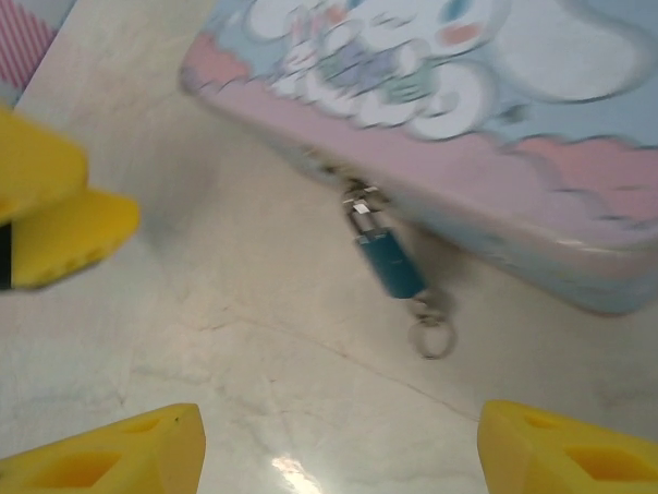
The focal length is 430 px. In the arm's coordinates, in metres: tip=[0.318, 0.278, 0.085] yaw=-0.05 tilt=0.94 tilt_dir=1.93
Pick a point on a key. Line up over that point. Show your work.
Key: pixel (431, 336)
Where the gripper would land: (438, 427)
Gap right in the image ≈ 0.000 m
Gap up in the image ≈ 0.032 m
Image right, in the arm's axes = (cos(yaw), sin(yaw)) = (cos(-0.05), sin(-0.05)) = (0.999, -0.050)
Image up, in the arm's axes = (-sin(yaw), cos(yaw)) = (0.050, 0.999)
Move = gap right · image right + gap up · image up = 0.000 · (0.999, -0.050) + 0.032 · (0.050, 0.999) = (0.002, 0.032) m
Goal = tip + move = (0.318, 0.278) + (0.002, 0.032) = (0.320, 0.310) m
Length of the move = √(0.002² + 0.032²) = 0.032 m
Lined up already (within 0.02 m)? 0.032 ≥ 0.02, so no
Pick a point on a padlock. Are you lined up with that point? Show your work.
Padlock: pixel (387, 262)
Where the gripper would land: (438, 427)
Gap right in the image ≈ -0.004 m
Gap up in the image ≈ 0.053 m
Image right, in the arm's axes = (cos(yaw), sin(yaw)) = (cos(-0.05), sin(-0.05)) = (0.999, -0.050)
Image up, in the arm's axes = (-sin(yaw), cos(yaw)) = (0.050, 0.999)
Move = gap right · image right + gap up · image up = -0.004 · (0.999, -0.050) + 0.053 · (0.050, 0.999) = (-0.001, 0.053) m
Goal = tip + move = (0.318, 0.278) + (-0.001, 0.053) = (0.317, 0.331) m
Length of the move = √((-0.001)² + 0.053²) = 0.053 m
Lined up (within 0.02 m)? 0.053 ≥ 0.02, so no
